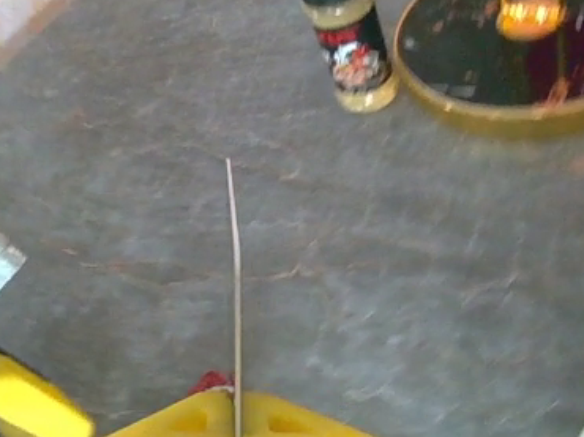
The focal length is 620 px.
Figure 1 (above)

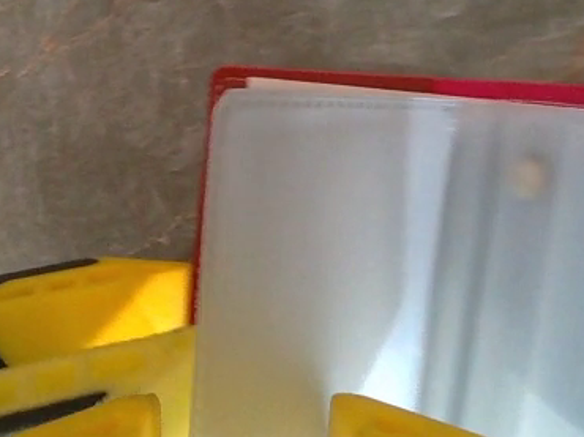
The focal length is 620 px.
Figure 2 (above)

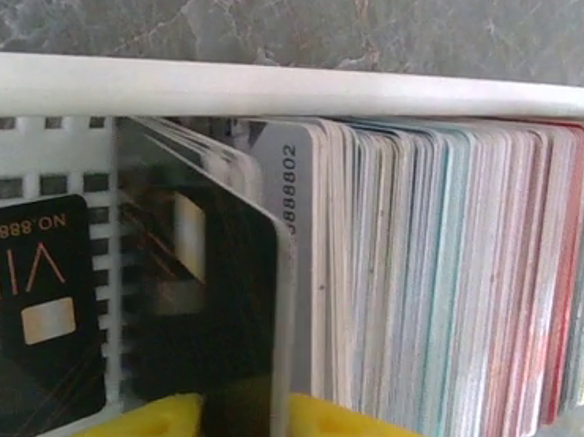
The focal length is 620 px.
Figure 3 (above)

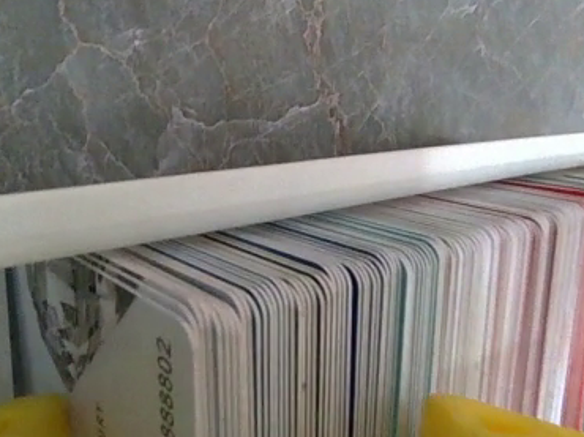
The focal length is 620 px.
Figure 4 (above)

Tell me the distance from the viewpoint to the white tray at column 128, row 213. 7.3 cm
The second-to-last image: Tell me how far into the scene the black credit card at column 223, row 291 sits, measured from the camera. 8.4 cm
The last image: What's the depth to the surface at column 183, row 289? 7.0 cm
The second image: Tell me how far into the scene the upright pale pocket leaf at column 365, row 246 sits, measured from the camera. 11.1 cm
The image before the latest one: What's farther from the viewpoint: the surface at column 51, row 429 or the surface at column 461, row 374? the surface at column 461, row 374
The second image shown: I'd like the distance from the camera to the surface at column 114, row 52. 19.5 cm
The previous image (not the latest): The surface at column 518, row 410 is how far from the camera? 16.6 cm
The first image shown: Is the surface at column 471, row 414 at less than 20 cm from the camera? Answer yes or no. no
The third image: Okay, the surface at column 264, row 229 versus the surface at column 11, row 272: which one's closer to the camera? the surface at column 264, row 229
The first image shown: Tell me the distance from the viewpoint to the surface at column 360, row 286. 31.2 cm
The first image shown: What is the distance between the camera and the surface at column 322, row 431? 7.9 cm
